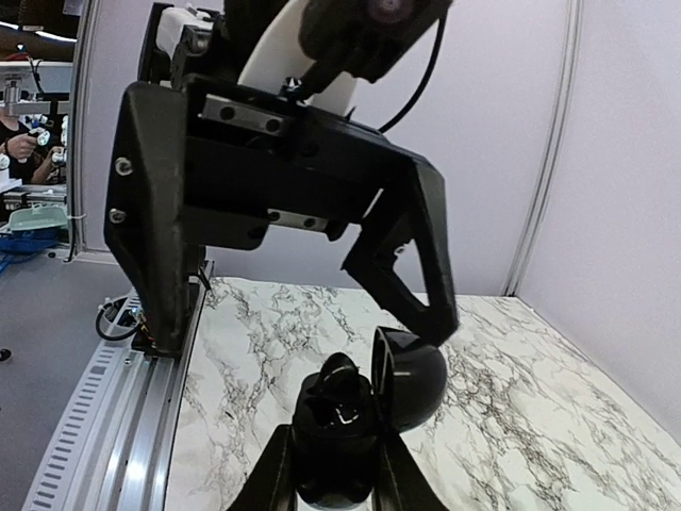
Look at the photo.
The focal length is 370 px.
Q: Out of the spot at [322, 186] and the spot at [534, 136], which is closer in?
A: The spot at [322, 186].
Q: How far into the scene is the spot at [525, 73], counting from the camera in inches? No need to be exact.
A: 28 inches.
Q: Tell me how far into the scene the spot at [448, 422] sits, measured from the camera. Give it in inches. No need to be exact.
A: 16 inches.
Q: depth of the spot at [304, 99]
Give it in inches. No need to be exact.
A: 6 inches.
